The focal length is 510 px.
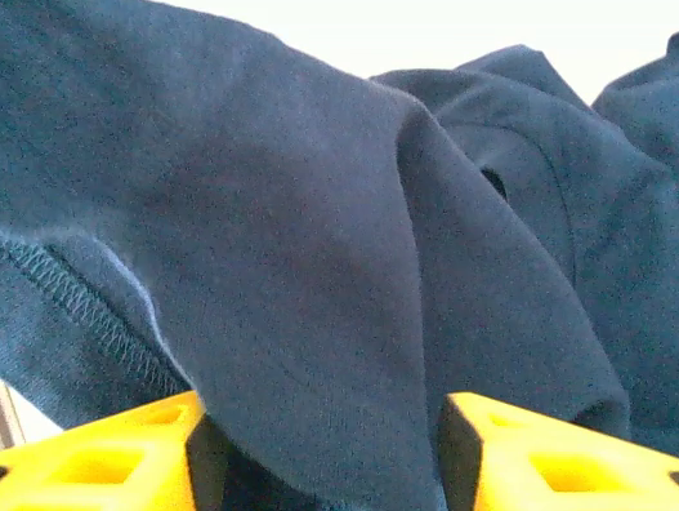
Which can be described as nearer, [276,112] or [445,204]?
[276,112]

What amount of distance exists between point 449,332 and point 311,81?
2.88 inches

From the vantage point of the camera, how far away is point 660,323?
0.18 metres

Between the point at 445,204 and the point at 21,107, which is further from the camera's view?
the point at 445,204

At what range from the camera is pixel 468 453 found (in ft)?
0.27

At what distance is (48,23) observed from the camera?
80 millimetres

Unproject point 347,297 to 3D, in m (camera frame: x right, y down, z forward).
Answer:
(0.001, 0.008, 0.094)

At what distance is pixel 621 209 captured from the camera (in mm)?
195

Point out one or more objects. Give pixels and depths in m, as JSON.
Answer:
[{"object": "shirt", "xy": [304, 275], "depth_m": 0.091}]

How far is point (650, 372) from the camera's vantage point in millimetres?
176

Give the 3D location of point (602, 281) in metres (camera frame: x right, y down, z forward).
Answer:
(0.102, 0.010, 0.199)

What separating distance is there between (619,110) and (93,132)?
0.790ft

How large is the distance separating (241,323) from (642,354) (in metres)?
0.16

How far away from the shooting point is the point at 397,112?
11.9 cm

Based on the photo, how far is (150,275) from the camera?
0.08m

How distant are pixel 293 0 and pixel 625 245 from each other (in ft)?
1.17

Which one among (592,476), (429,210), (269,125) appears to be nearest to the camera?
(592,476)

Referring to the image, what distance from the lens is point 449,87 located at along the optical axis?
9.35 inches
